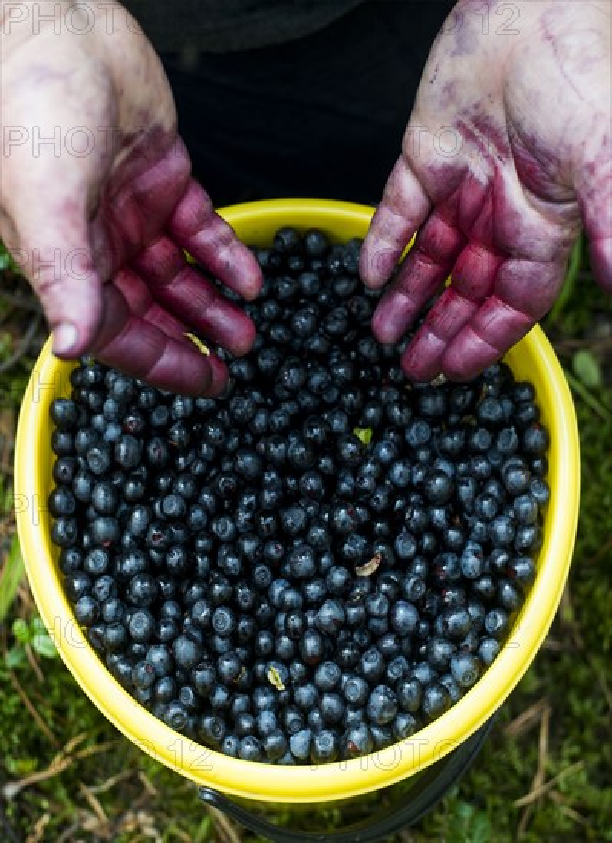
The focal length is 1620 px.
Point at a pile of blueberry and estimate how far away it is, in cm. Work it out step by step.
Location: (298, 528)
Opposite edges: (68, 596), (546, 445)
Span in the image = √((546 − 68)² + (596 − 445)²) = 501 px
Actual span ≈ 19.5 cm
Depth = focal length × actual span / span in the image = 1620 × 19.5 / 501 = 63.1 cm
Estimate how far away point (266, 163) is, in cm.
77.1
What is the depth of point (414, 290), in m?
0.636
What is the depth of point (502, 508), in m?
0.631
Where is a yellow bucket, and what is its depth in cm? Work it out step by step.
Location: (347, 770)
Opposite edges: (43, 613), (577, 517)
Span in the image = √((577 − 43)² + (613 − 517)²) = 543 px
Actual span ≈ 20.8 cm
Depth = focal length × actual span / span in the image = 1620 × 20.8 / 543 = 62.1 cm
